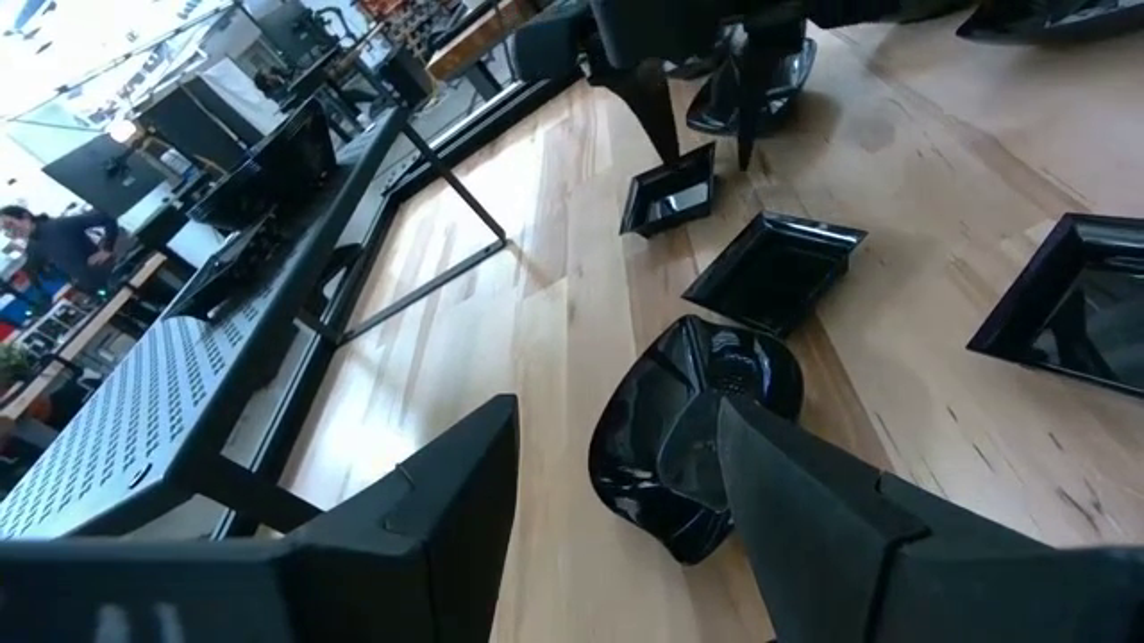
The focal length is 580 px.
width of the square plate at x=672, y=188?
6.0 centimeters.
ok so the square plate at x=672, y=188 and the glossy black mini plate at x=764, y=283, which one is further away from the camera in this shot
The square plate.
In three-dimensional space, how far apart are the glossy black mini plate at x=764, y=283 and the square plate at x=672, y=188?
12.3 centimeters.
